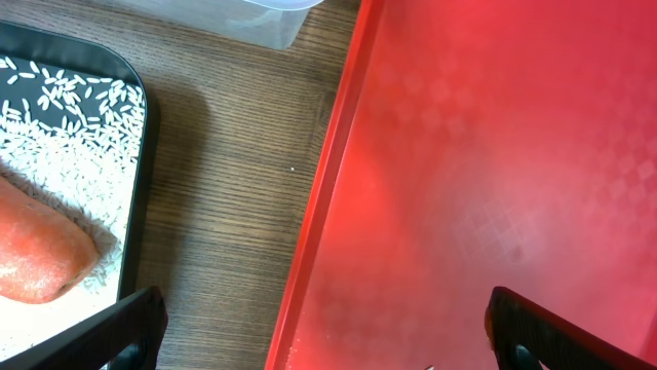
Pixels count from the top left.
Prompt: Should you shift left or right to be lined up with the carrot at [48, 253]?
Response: left

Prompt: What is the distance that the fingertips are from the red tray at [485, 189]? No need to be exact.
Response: approximately 162 millimeters

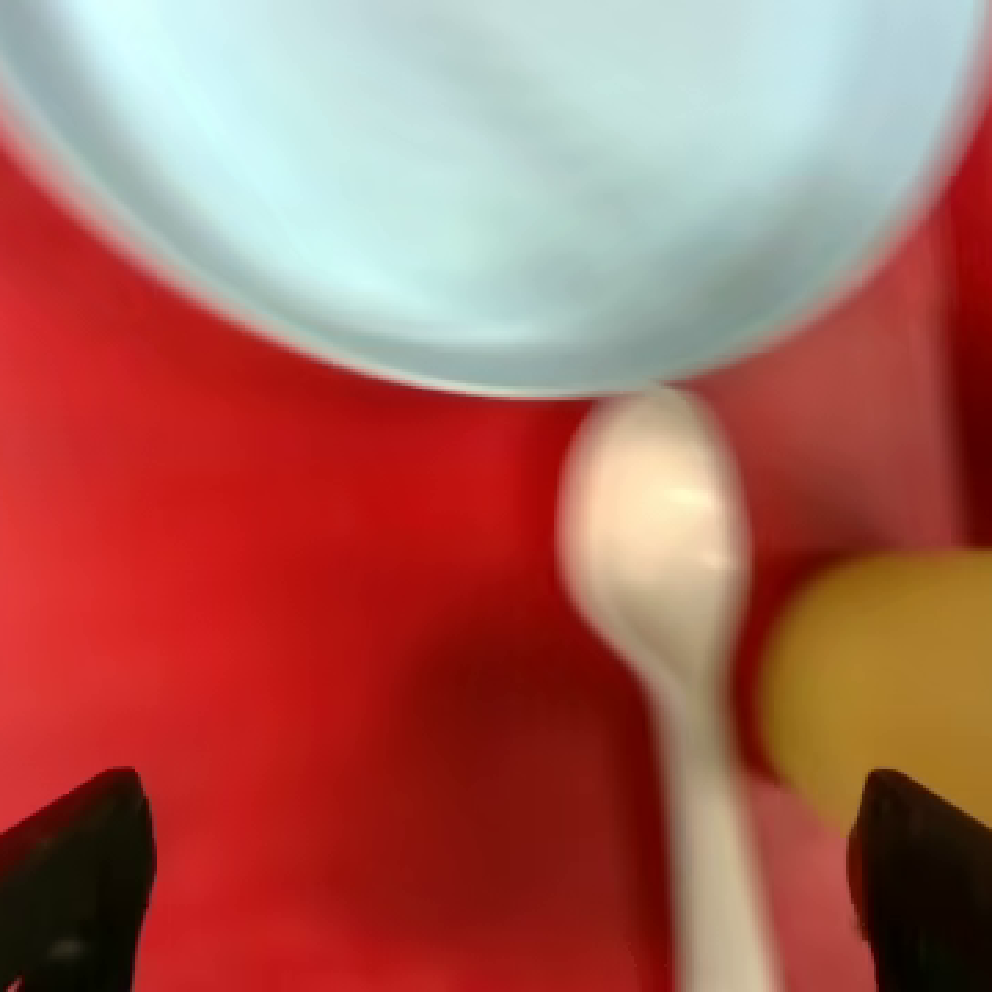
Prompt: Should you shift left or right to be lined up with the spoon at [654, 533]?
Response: right

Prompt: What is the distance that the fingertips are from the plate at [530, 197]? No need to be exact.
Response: approximately 108 millimeters

